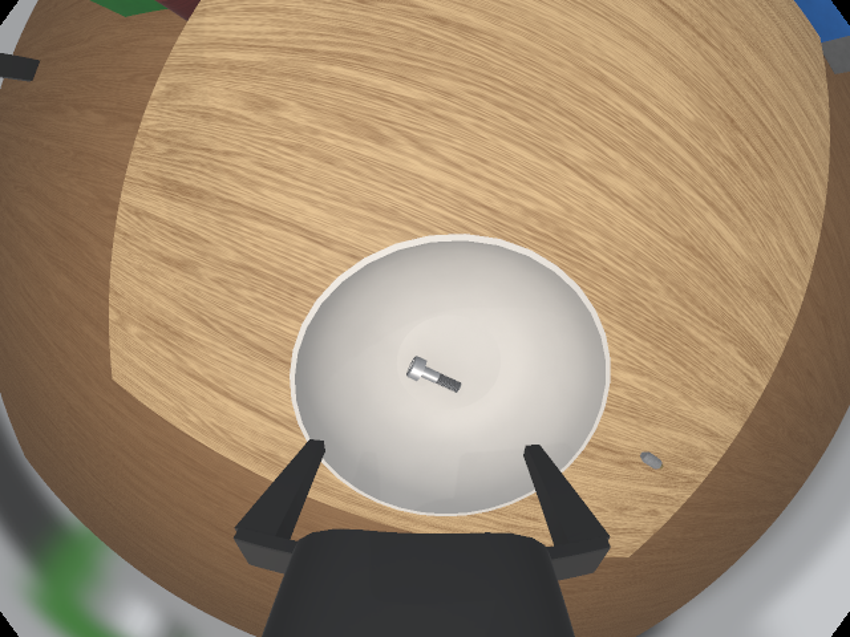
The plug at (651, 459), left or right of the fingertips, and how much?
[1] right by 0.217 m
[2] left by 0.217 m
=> [1] right by 0.217 m
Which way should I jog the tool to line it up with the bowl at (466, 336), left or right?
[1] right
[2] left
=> [1] right
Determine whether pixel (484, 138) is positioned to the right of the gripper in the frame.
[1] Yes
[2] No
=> [1] Yes
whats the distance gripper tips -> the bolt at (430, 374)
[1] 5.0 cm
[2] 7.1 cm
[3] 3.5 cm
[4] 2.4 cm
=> [2] 7.1 cm
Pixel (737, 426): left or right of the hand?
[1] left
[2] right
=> [2] right
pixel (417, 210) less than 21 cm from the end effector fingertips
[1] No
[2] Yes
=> [2] Yes
